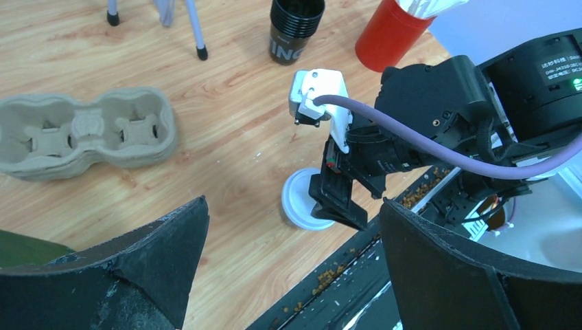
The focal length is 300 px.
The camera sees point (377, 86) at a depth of 65 cm.
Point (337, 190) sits 30 cm from the camera.
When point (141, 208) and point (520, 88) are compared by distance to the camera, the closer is point (520, 88).
